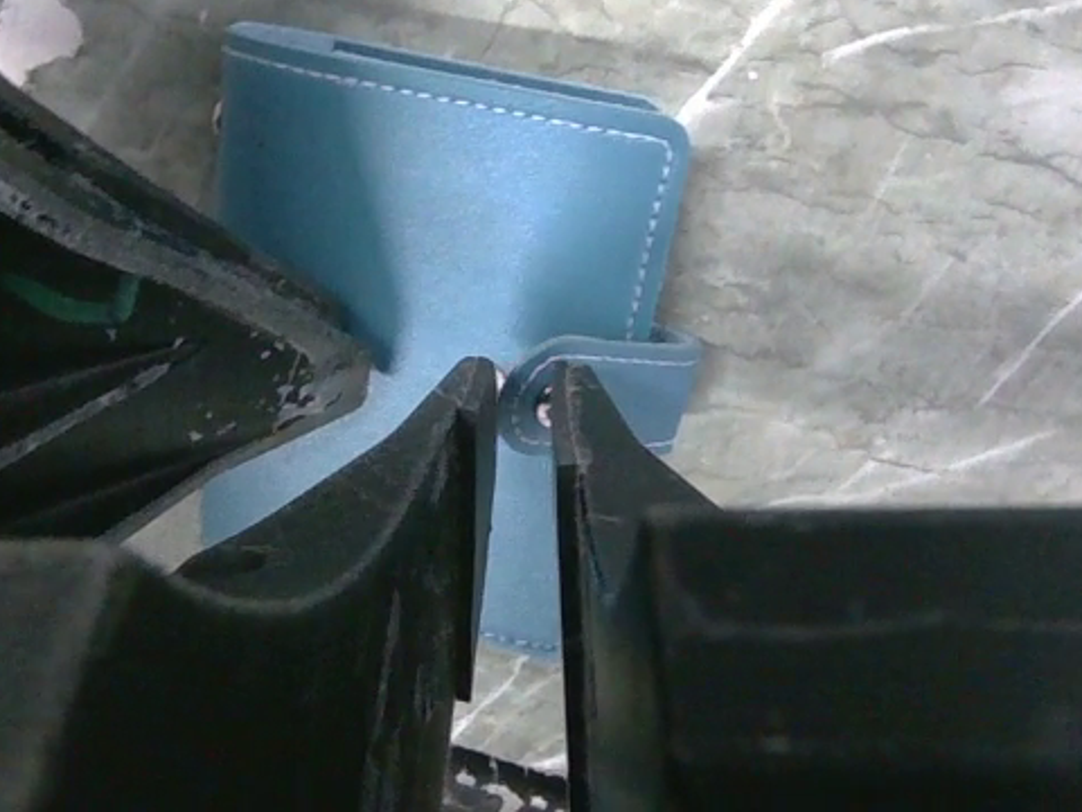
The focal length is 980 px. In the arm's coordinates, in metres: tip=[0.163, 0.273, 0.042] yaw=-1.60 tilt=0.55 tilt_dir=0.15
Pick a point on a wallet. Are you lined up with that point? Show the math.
Wallet: at (460, 190)
Where the gripper would land: (541, 335)
Offset right in the picture: about -0.014 m
Offset up in the picture: about 0.026 m
Picture right, in the arm's axes = (cos(yaw), sin(yaw)) = (cos(-1.60), sin(-1.60)) = (-0.029, -1.000)
Picture up, in the arm's axes = (-sin(yaw), cos(yaw)) = (1.000, -0.029)
Move = offset right * picture right + offset up * picture up = -0.014 * (-0.029, -1.000) + 0.026 * (1.000, -0.029) = (0.026, 0.013) m
Target = tip + move = (0.163, 0.273) + (0.026, 0.013) = (0.189, 0.286) m
Distance to move = sqrt(0.026^2 + 0.013^2) = 0.029 m
Lined up (within 0.02 m)? 0.029 >= 0.02, so no
